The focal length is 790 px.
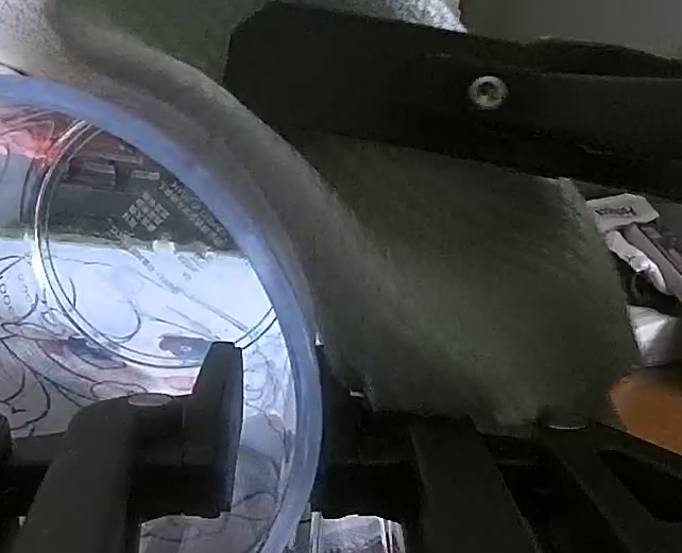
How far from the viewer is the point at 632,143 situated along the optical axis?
90 mm

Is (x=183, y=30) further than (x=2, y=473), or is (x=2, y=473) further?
(x=183, y=30)

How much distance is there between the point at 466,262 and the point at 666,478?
4.3 cm

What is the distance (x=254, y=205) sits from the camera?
10.3 cm

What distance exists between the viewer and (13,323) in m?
0.13

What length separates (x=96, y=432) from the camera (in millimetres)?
92

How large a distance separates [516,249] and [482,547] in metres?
0.05

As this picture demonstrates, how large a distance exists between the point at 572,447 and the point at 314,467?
3.3cm

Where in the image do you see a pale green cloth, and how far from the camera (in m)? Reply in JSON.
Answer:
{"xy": [334, 160], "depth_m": 0.110}

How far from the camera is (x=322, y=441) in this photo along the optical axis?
0.10 metres

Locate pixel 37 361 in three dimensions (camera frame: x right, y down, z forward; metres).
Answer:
(-0.053, 0.016, 0.132)

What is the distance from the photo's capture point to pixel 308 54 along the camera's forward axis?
102 millimetres

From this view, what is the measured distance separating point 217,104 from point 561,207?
2.05 inches

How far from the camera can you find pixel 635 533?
73mm

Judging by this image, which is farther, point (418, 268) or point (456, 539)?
point (418, 268)

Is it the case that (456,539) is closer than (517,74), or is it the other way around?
(456,539)

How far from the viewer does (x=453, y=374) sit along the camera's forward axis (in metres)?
0.10

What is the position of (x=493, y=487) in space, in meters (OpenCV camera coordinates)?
(0.016, 0.023, 0.082)

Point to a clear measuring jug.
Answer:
(23, 280)
